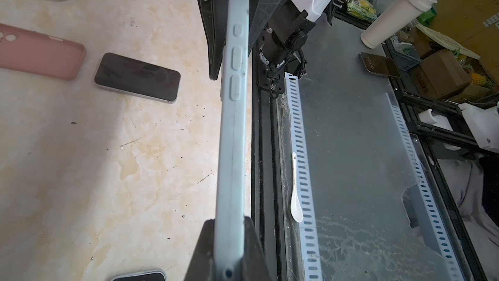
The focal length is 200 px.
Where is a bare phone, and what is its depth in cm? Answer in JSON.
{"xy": [136, 77], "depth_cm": 39.3}
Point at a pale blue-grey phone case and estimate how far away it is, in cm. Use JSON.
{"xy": [234, 131], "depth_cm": 8.1}
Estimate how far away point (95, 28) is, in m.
0.418
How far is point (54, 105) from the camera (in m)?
0.333
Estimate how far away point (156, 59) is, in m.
0.435
